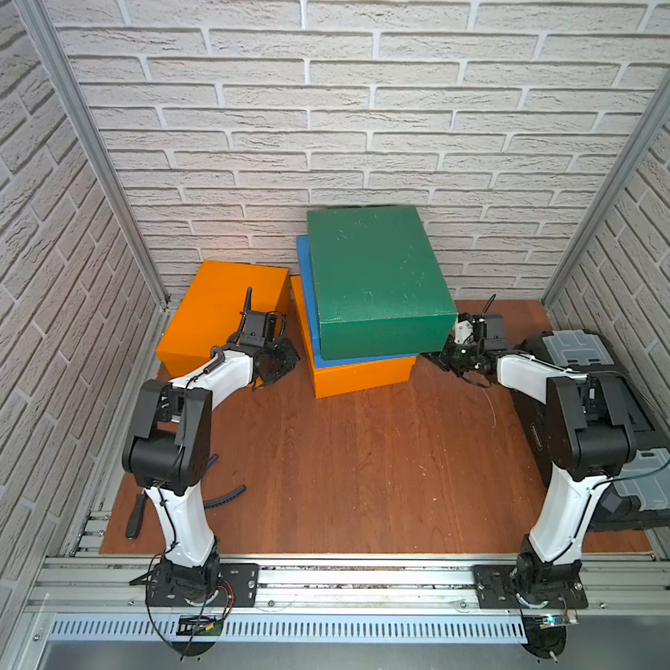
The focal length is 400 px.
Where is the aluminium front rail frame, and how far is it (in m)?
(346, 601), 0.749 m
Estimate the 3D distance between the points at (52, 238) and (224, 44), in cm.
49.2
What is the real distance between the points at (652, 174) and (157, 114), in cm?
106.8
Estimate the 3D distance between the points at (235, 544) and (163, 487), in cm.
34.1
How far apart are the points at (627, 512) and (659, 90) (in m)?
0.825
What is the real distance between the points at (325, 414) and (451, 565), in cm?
41.3
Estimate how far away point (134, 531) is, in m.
0.805
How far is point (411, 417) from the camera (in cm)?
98.3
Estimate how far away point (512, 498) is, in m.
0.865
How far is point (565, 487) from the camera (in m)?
0.575
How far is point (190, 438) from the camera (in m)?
0.510
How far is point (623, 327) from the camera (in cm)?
94.7
